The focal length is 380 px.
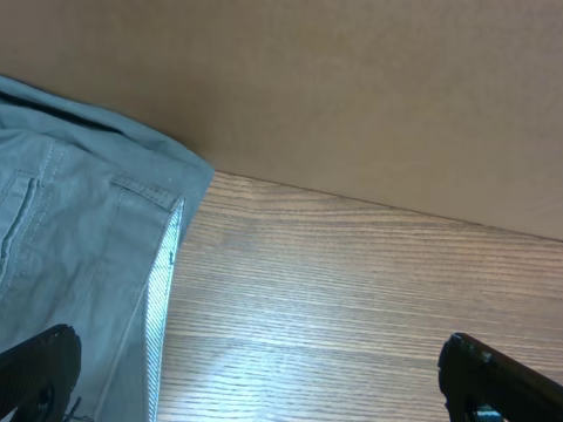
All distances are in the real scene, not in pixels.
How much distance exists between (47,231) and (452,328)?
40.6 cm

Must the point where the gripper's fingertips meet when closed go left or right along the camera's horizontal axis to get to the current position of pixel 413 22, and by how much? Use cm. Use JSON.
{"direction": "right", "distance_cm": 7.4}

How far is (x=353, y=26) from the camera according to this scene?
0.671 ft

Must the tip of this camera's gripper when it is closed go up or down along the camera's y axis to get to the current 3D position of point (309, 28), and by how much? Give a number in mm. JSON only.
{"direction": "up", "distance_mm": 133}

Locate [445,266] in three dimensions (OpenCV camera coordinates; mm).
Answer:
(190, 65, 451)

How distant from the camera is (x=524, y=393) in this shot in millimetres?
69

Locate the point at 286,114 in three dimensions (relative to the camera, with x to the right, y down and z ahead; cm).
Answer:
(0.3, -7.3, 28.8)

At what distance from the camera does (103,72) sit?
25.5 cm

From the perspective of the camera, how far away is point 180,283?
0.353 m

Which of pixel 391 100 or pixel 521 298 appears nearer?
pixel 391 100

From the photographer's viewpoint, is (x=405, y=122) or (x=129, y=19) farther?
(x=405, y=122)

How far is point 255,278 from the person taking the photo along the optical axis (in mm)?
377

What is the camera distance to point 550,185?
0.363 metres

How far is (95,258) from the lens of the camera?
0.254m

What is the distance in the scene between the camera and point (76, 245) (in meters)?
0.254

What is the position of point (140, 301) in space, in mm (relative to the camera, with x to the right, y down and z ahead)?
(-99, 63, 259)

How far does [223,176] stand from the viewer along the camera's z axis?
40.2 cm

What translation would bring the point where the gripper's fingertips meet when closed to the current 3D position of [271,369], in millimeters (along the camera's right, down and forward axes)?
(-4, 113, 257)

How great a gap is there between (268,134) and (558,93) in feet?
0.652

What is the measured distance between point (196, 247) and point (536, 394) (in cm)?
32.8

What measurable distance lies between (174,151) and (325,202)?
0.599 feet

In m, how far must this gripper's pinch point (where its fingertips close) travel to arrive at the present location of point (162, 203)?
0.193

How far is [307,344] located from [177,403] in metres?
0.130

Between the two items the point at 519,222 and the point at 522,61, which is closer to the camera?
the point at 522,61

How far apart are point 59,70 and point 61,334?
0.238 meters

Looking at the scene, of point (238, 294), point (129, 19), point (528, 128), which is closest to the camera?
point (129, 19)

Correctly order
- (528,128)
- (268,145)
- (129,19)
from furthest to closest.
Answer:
(268,145), (528,128), (129,19)
